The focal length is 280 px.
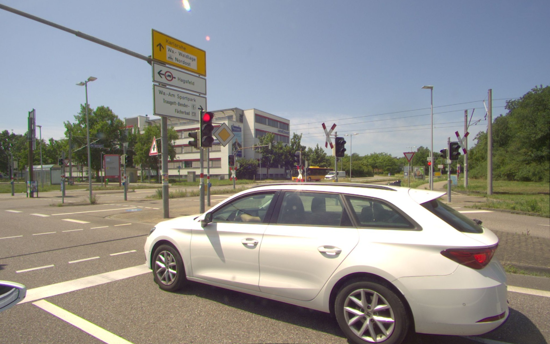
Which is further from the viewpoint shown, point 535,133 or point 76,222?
point 535,133

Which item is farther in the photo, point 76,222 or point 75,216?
point 75,216

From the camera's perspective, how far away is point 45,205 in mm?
15561

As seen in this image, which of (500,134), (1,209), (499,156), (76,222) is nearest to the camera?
(76,222)

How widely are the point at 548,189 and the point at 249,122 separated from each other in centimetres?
4943

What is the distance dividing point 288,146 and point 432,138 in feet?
162

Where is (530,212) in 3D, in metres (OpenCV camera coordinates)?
(10.48, 1.41, 11.56)

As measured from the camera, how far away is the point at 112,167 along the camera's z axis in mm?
33666

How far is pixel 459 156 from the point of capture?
15.8m

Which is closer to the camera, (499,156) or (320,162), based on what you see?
(499,156)

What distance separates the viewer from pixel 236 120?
6030cm

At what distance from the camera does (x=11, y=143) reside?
2909 inches

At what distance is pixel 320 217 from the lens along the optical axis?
396 centimetres

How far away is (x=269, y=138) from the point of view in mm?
58212

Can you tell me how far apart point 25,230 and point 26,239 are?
1535mm

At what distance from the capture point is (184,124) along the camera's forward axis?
2424 inches

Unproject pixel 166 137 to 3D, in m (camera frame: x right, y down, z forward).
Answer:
(-19.58, -6.83, 50.46)

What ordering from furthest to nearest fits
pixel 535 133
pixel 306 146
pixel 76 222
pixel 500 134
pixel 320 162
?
1. pixel 320 162
2. pixel 306 146
3. pixel 500 134
4. pixel 535 133
5. pixel 76 222

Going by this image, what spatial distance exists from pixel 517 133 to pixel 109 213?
51849 millimetres

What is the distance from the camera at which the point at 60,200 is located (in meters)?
19.0

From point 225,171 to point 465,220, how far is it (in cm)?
5529

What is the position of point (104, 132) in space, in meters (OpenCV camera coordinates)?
(-34.68, -8.75, 56.92)

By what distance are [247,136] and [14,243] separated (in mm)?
56668
